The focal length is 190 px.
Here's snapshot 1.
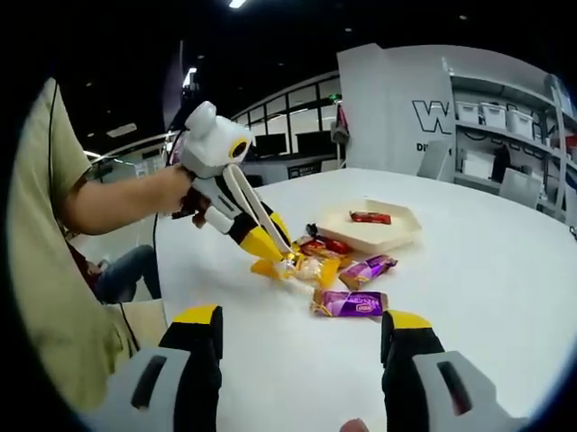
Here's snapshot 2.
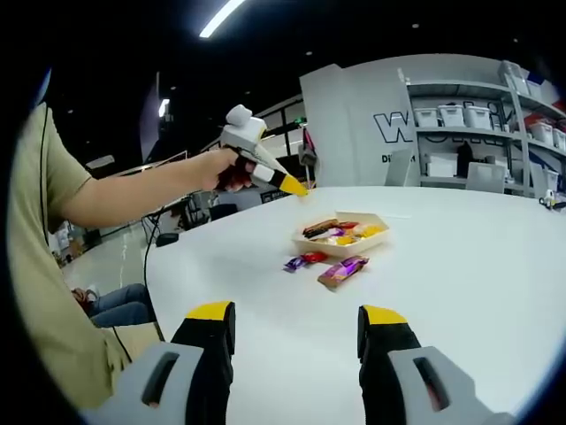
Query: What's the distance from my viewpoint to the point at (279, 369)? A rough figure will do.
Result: 13 centimeters
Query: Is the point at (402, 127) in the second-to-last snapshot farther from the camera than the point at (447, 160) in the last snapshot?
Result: yes
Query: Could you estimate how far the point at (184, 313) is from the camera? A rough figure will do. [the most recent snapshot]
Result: 22 centimeters
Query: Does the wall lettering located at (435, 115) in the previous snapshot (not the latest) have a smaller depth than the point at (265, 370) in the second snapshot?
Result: no
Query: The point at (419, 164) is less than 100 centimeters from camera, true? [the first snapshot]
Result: no
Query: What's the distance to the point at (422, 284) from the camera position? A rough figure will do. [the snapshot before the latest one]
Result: 21 centimeters
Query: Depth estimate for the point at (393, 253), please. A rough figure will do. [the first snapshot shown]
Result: 29 centimeters
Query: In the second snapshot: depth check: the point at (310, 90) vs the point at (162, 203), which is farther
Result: the point at (310, 90)
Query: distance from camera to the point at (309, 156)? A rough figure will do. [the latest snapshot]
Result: 269 centimeters
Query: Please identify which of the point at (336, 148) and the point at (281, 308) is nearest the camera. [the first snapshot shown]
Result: the point at (281, 308)
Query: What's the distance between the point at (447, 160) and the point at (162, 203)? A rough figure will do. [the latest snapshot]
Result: 246 centimeters
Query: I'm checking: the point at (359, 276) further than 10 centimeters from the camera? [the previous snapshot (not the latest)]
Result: yes
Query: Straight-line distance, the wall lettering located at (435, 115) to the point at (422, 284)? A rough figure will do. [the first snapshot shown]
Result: 269 centimeters
